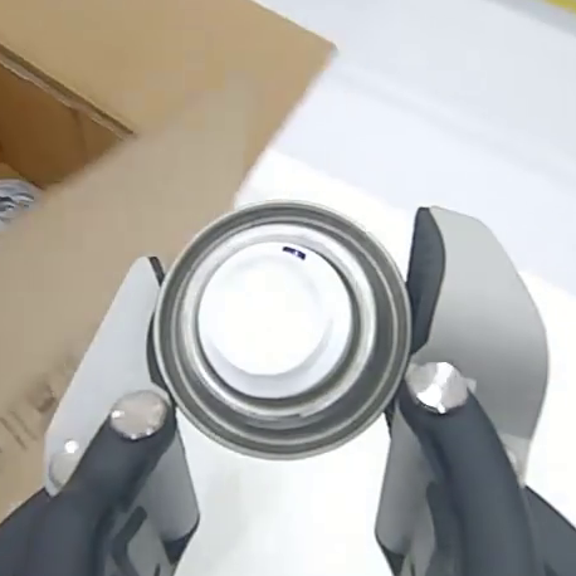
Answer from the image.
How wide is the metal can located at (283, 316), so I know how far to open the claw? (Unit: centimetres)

Best guess: 4.0 centimetres.

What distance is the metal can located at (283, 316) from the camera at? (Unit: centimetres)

Roughly 9.1 centimetres.

